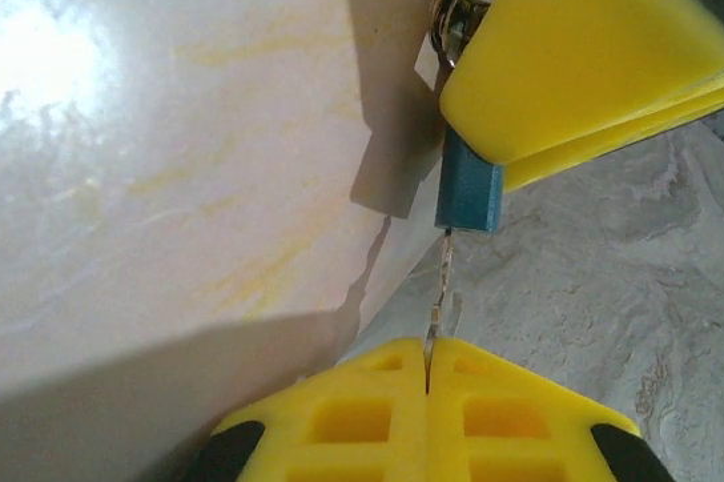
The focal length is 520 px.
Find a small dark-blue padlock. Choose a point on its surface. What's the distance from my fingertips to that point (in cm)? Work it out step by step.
Where the fingertips would meet: pixel (426, 370), depth ≈ 9.3 cm
Small dark-blue padlock: pixel (466, 193), depth ≈ 8.5 cm
Ahead = object depth - fingertip depth = 8.5 - 9.3 = -0.8 cm
Right of the fingertips ≈ 0.6 cm
Down from the fingertips ≈ -3.2 cm
Straight-line distance = √(ahead² + right² + down²) = √((-0.8)² + 0.6² + (-3.2)²) = 3.4 cm
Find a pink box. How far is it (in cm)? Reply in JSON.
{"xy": [186, 120], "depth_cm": 4.8}
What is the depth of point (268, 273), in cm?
6.7
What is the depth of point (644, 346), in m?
0.306
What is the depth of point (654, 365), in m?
0.300
